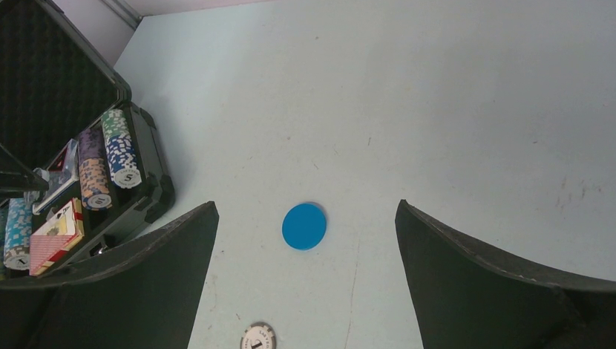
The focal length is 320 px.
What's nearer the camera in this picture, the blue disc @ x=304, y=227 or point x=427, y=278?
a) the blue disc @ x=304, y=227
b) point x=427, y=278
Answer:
b
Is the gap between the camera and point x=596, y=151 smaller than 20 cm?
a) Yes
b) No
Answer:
b
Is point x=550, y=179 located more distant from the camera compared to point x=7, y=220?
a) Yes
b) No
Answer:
b
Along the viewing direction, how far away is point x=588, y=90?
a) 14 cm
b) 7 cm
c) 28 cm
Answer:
c
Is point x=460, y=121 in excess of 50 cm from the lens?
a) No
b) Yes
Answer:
a
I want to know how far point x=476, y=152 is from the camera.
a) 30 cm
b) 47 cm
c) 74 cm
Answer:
a
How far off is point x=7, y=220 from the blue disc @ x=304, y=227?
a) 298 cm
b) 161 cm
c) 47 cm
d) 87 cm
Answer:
c
